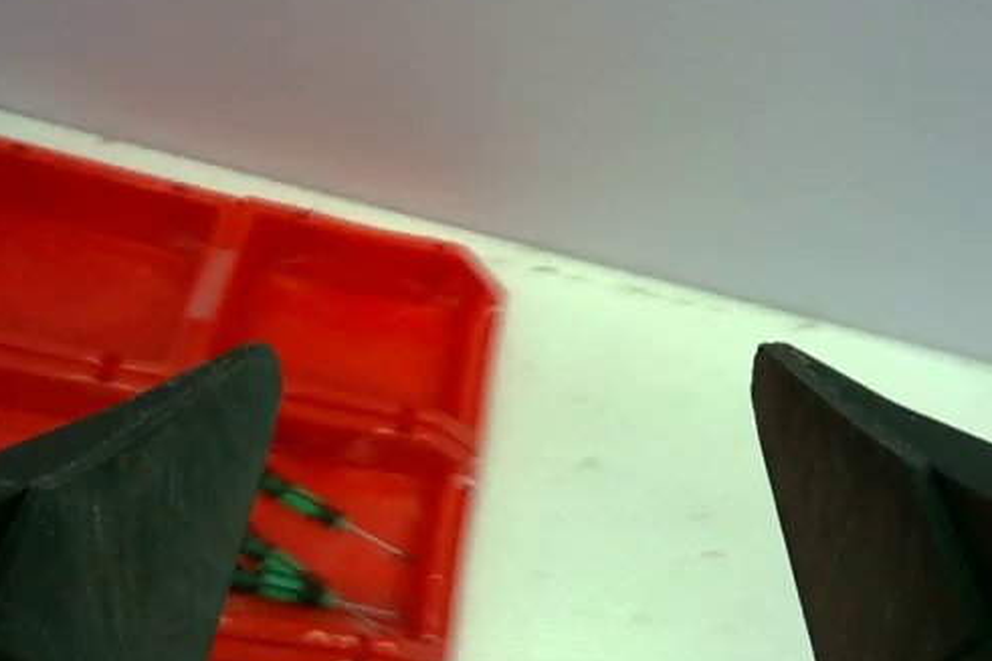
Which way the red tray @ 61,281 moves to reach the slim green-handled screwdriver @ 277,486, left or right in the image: right.
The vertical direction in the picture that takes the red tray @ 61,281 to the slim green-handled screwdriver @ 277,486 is down.
